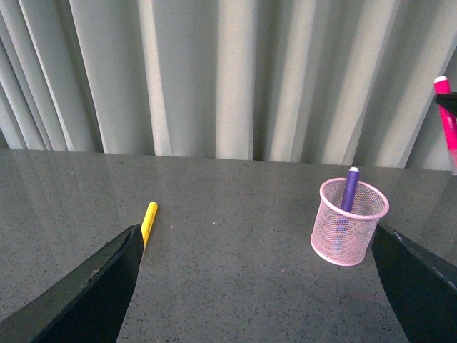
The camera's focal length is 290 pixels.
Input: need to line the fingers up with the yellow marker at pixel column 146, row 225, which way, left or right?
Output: Left.
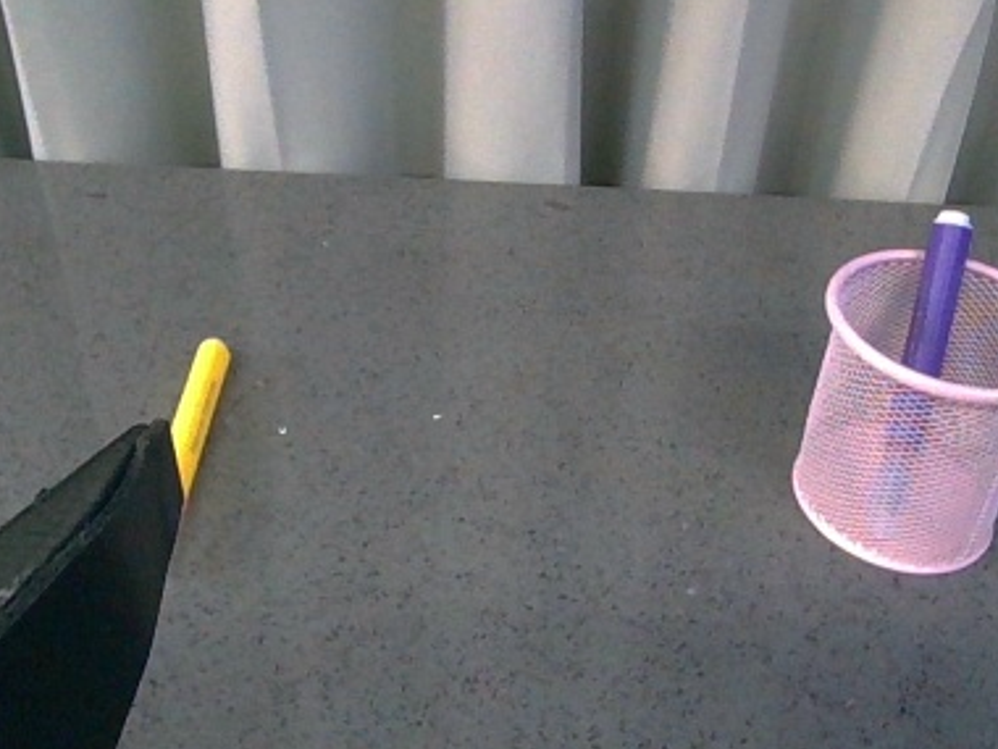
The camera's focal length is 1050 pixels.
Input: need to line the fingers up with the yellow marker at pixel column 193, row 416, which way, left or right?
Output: Left.
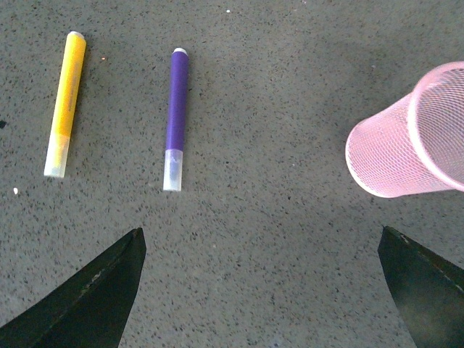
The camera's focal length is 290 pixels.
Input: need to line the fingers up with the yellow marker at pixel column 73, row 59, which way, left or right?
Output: Left.
